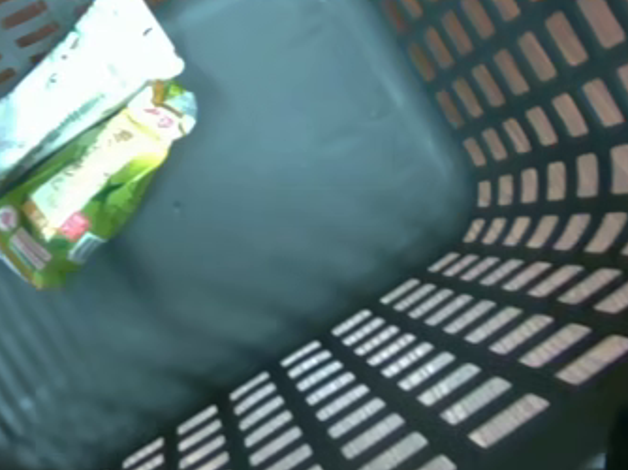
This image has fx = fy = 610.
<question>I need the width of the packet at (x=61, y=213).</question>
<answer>approx. 5.2 cm</answer>
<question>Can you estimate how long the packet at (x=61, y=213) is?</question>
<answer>approx. 13.5 cm</answer>
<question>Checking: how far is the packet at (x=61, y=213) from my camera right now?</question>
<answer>approx. 33.2 cm</answer>
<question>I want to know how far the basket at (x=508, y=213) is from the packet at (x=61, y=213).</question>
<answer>approx. 25.5 cm</answer>
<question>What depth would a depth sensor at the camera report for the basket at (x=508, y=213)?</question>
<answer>approx. 35.9 cm</answer>
